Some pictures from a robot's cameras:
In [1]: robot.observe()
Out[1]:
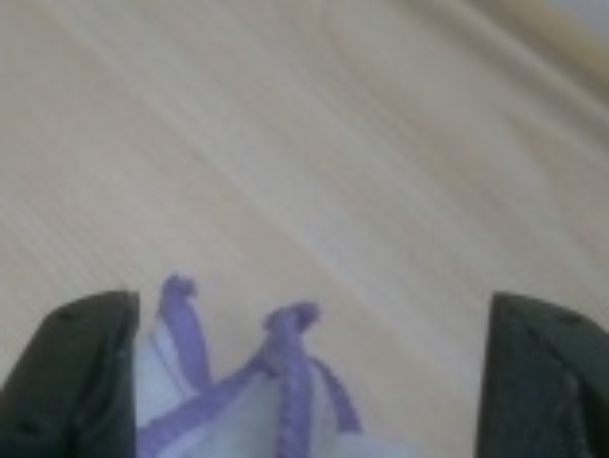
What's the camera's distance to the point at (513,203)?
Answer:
approx. 22.3 cm
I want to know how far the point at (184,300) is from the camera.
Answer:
approx. 20.3 cm
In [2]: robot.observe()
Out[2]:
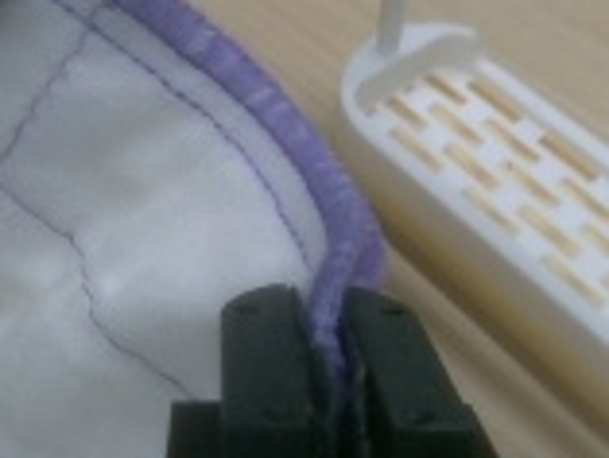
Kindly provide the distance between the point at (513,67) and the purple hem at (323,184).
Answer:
approx. 21.9 cm
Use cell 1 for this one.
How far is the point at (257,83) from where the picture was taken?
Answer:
approx. 24.2 cm
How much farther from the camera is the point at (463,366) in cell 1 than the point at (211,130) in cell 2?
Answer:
8.4 cm
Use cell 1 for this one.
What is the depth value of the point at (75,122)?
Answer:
approx. 23.4 cm
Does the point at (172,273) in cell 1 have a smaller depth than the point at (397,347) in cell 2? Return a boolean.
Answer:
false
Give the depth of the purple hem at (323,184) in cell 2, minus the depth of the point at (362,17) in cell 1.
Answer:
-13.9 cm
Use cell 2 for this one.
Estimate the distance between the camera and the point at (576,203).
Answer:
approx. 26.4 cm
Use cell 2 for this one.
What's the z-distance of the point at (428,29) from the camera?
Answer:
approx. 28.8 cm
